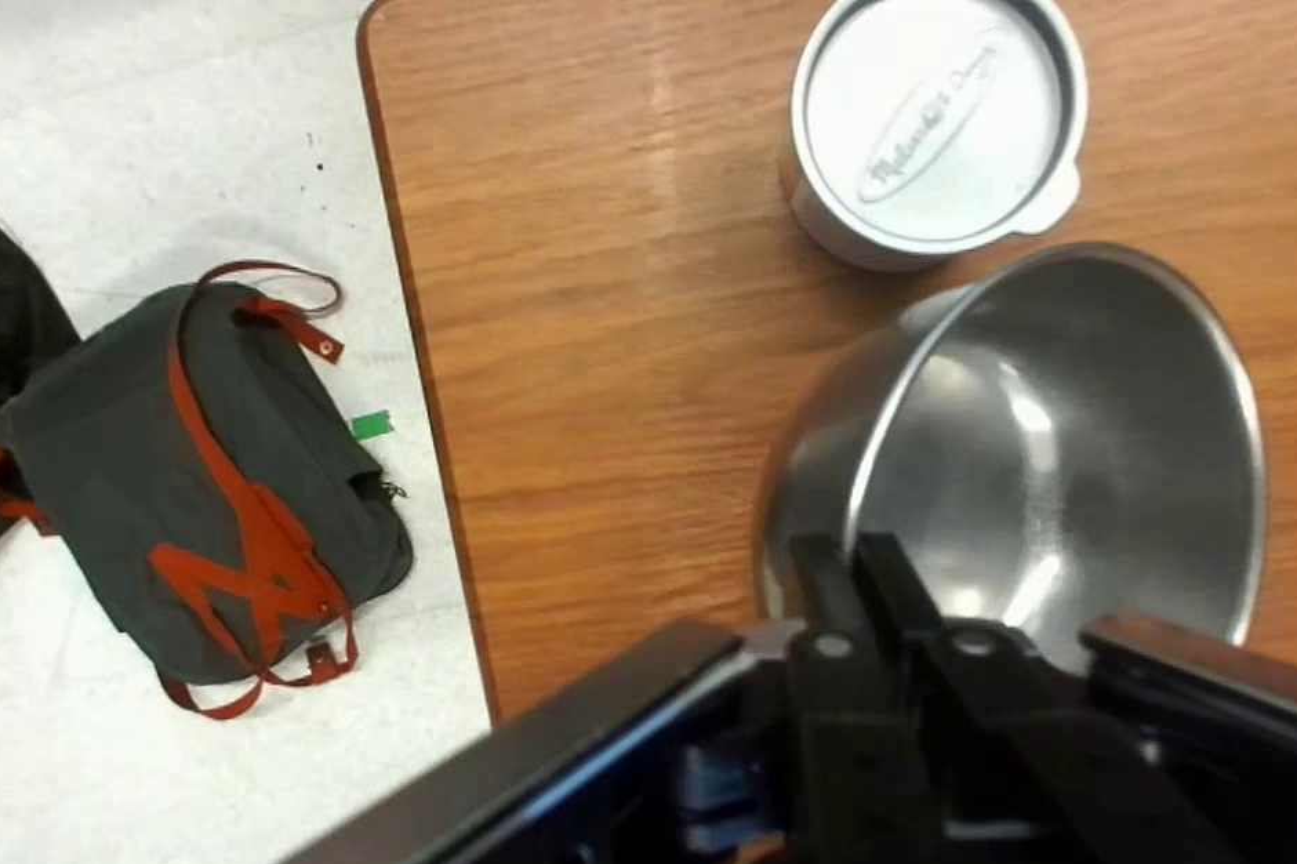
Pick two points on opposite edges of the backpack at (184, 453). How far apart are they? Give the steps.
Real size ≈ 39.4 cm
Edge pixels: (130, 310), (272, 683)
Size in the image = sqrt((272 - 130)^2 + (683 - 310)^2) = 399 px
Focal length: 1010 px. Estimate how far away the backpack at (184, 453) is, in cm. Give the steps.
Depth = focal length * real size / size in the image = 1010 * 39.4 / 399 = 99.7 cm
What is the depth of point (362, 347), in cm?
104.5
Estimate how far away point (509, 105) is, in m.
0.290
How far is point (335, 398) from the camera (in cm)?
105.4
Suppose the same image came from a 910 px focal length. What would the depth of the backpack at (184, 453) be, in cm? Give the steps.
Depth = focal length * real size / size in the image = 910 * 39.4 / 399 = 89.9 cm
